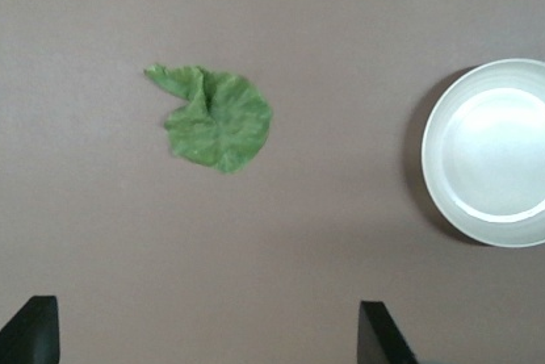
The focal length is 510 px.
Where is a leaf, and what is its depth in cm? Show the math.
Location: (218, 133)
Edges: (193, 161), (213, 73)
Size in the image = √((213 - 193)² + (161 - 73)²) = 90 px
Physical size ≈ 9.8 cm
Depth = focal length × physical size / size in the image = 510 × 9.8 / 90 = 55.5 cm
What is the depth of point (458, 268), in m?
0.555
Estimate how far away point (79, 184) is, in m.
0.553
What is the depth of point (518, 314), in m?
0.556
